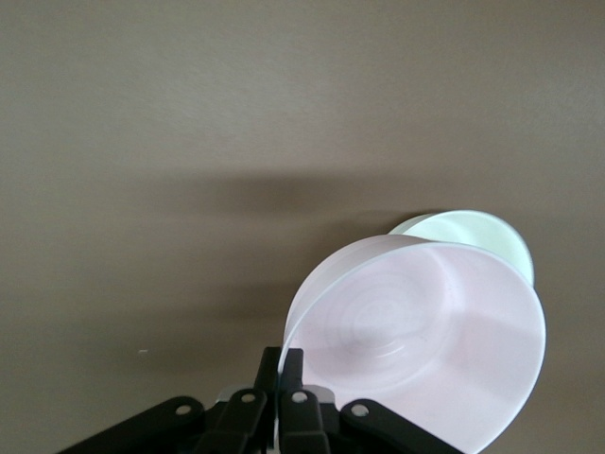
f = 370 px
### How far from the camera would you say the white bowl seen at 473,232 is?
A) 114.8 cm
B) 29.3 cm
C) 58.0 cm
B

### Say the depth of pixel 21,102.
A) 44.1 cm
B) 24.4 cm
B

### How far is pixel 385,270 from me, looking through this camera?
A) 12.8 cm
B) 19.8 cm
B

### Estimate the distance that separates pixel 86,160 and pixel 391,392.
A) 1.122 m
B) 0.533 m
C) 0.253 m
C

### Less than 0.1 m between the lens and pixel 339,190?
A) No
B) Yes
A

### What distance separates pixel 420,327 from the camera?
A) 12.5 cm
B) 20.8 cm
B

